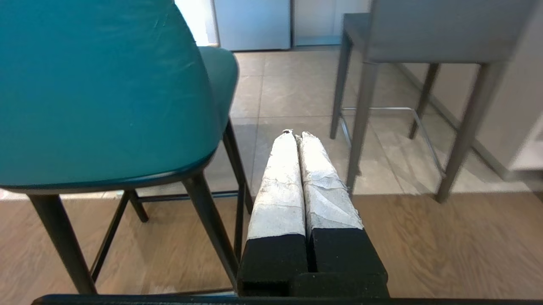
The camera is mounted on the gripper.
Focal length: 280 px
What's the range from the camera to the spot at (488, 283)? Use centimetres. 83.6
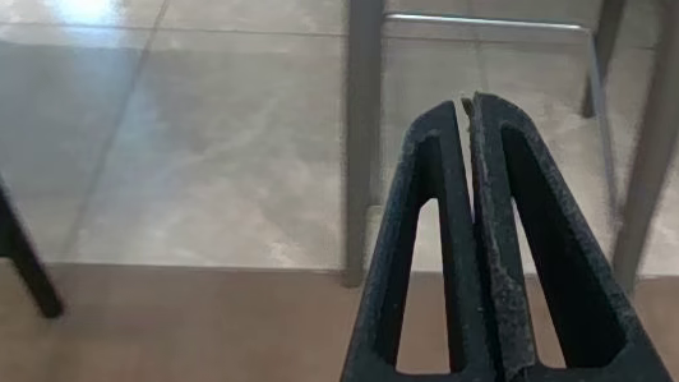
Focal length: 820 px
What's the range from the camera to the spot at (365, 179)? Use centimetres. 101.4
